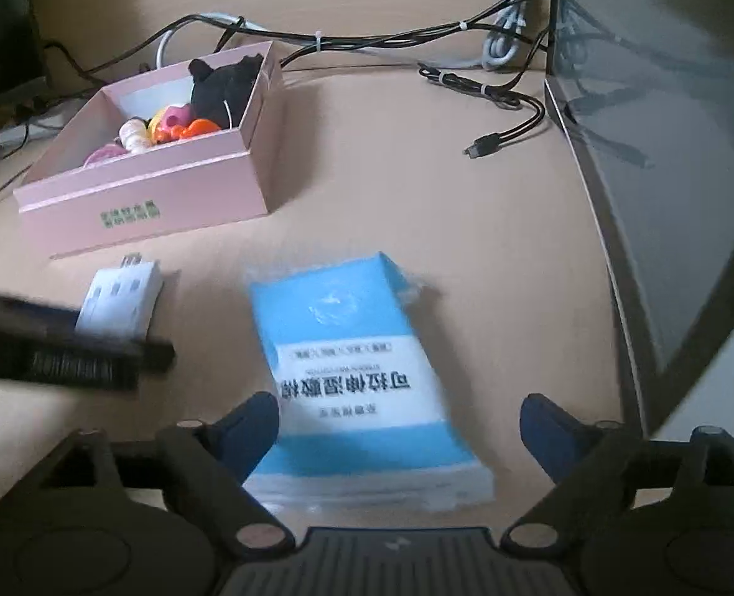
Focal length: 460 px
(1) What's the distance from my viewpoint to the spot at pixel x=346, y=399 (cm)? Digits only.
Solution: 16.1
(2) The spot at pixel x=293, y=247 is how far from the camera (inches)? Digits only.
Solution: 11.1
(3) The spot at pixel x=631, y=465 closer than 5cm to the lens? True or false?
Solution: False
